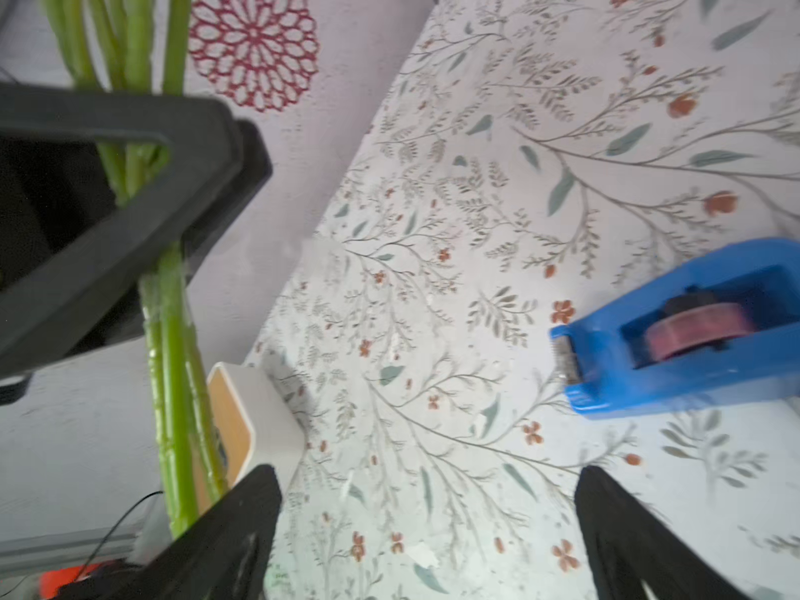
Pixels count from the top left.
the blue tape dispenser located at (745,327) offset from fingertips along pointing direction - 55 millimetres
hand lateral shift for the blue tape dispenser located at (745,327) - right by 128 millimetres
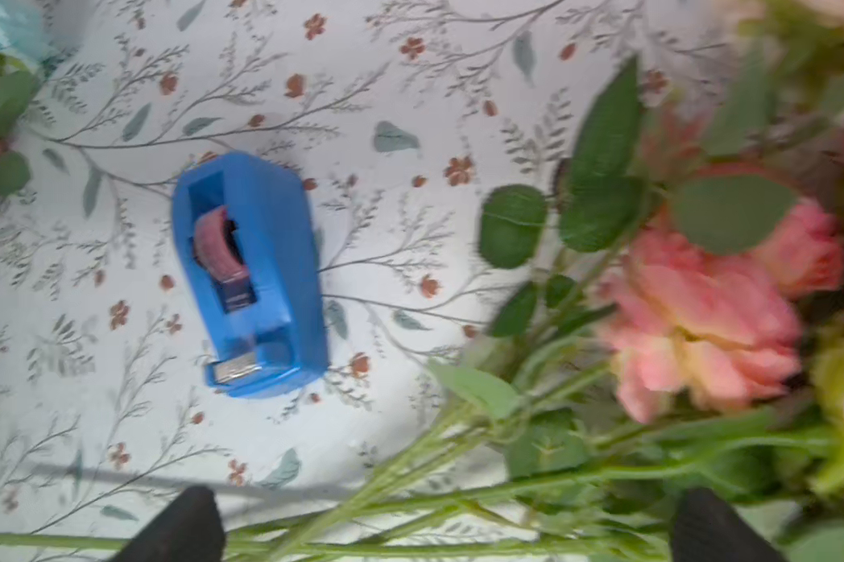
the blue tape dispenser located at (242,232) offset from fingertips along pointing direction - 177 millimetres
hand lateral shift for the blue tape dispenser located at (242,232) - left by 106 millimetres
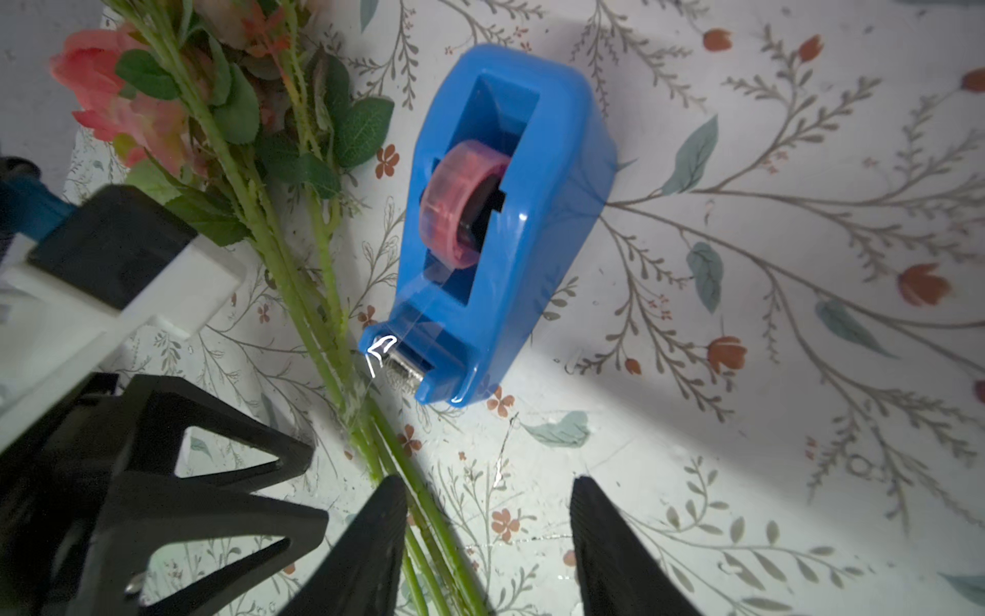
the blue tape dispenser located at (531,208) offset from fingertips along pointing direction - 39 millimetres
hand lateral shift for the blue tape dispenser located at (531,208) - right by 12 millimetres
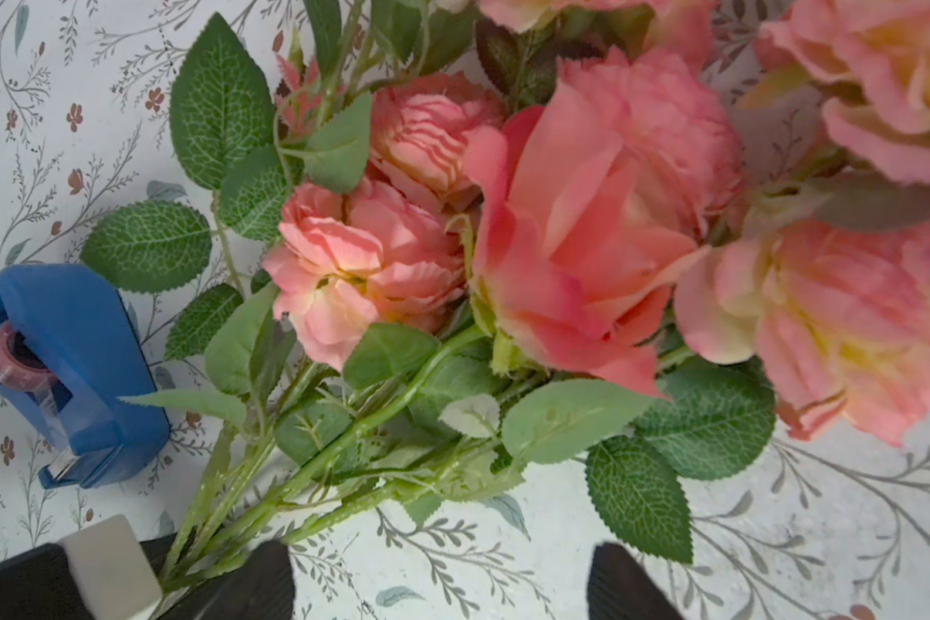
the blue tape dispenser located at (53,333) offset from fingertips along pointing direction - 165 millimetres
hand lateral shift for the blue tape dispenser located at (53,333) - left by 204 millimetres
